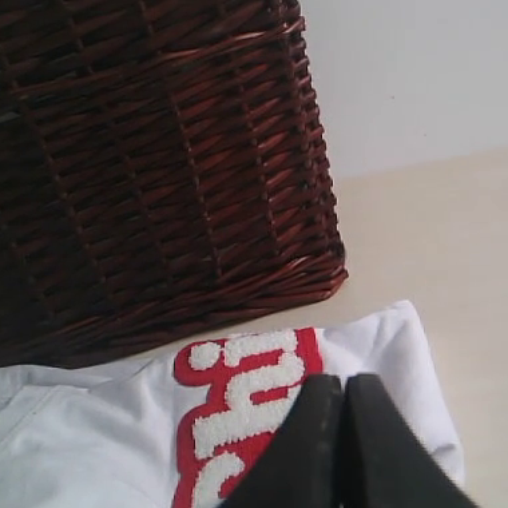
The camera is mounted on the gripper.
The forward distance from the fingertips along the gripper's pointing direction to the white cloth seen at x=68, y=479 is 0.183 m.
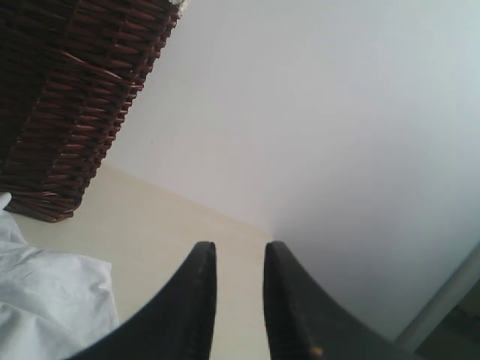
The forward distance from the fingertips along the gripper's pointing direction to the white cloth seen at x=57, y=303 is 0.196 m.
